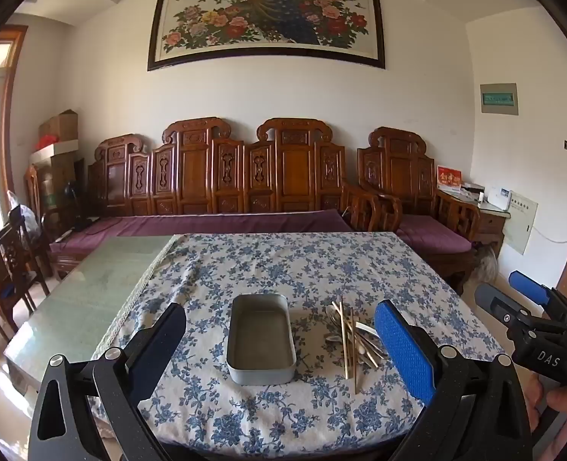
sensor-to-desk at [212, 267] distance:
28.1 in
distance from the desk at [212, 267] to pixel [397, 233]:
39.5 in
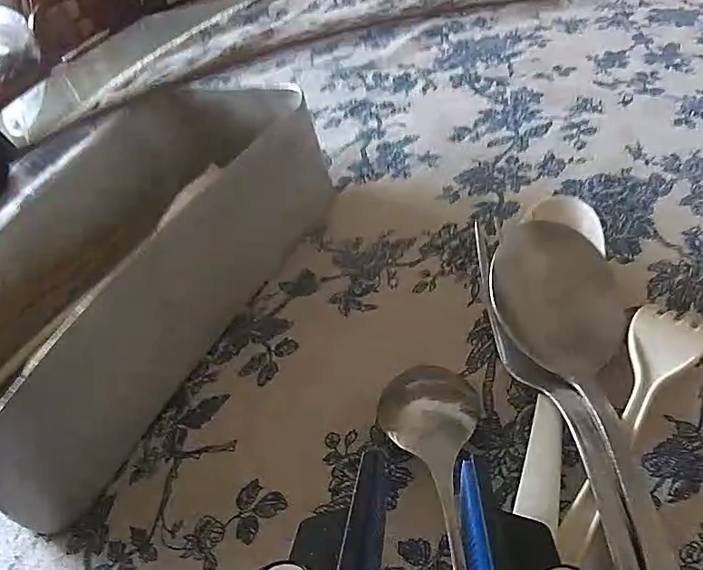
sensor-to-large metal spoon at [548, 305] distance:
6.1 in
distance from the large metal spoon at [548, 305] to the white plastic fork at [660, 349]:
1.4 in
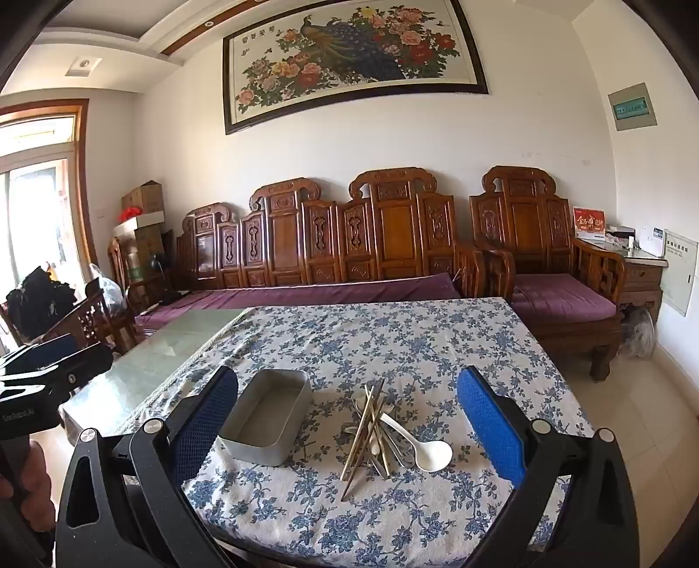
sensor-to-blue-flowered tablecloth at [393, 336] distance:
28.6 in
distance from pixel [421, 112] to the white spoon at [430, 452]:
66.1 in
